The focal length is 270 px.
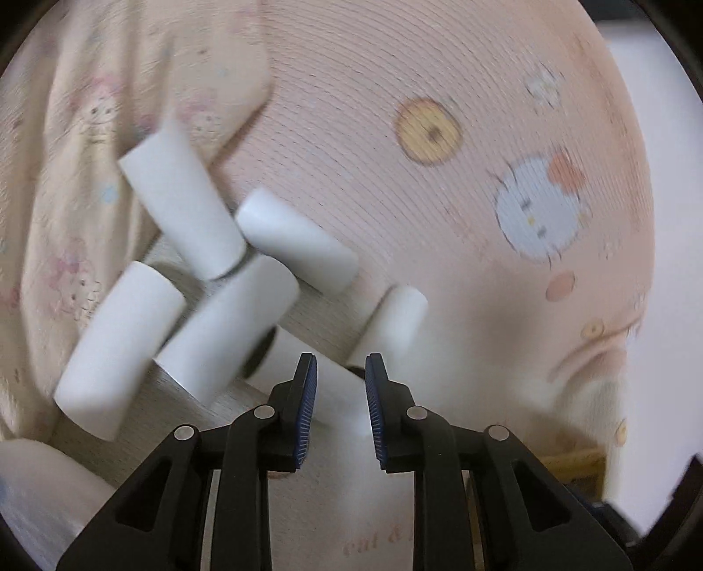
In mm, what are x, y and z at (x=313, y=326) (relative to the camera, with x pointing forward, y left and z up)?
(223, 29, -29)

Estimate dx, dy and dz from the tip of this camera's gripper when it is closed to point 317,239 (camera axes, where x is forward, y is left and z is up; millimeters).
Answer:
(69, 22, 74)

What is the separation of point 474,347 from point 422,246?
0.613 feet

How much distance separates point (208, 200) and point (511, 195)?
31.0 centimetres

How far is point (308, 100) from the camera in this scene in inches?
7.89

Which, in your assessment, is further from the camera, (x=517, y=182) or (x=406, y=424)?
(x=517, y=182)

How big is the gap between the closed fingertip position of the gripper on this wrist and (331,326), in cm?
10.4

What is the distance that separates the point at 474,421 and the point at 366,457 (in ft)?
0.66

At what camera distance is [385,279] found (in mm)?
284

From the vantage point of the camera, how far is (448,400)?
0.30 meters

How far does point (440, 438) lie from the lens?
6.5 cm

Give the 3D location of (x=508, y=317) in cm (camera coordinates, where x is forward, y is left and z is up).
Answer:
(38.6, -26.3, -4.2)

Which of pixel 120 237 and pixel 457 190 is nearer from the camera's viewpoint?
pixel 120 237

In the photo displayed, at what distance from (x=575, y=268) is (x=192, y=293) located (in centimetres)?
52.5

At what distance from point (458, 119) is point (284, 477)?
34.3 cm

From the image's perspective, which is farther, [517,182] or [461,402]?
[461,402]

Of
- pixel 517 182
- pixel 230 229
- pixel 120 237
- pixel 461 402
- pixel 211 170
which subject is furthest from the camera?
pixel 461 402

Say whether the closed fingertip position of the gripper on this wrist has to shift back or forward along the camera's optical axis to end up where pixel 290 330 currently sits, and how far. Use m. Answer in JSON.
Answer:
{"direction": "forward", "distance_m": 0.080}

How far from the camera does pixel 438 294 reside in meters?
0.33

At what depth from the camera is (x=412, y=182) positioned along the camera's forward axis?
24.8 centimetres

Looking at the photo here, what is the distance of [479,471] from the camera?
0.06 metres

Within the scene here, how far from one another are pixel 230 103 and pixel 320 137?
0.09 m

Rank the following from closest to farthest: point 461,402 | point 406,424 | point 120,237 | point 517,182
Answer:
point 406,424, point 120,237, point 517,182, point 461,402

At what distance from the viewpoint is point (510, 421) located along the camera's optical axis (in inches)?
15.09

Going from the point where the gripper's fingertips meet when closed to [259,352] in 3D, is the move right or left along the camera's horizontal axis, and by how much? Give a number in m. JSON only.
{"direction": "left", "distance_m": 0.055}

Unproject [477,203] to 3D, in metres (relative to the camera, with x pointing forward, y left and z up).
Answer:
(0.271, -0.147, 0.100)

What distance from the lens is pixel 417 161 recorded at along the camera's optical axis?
9.24 inches
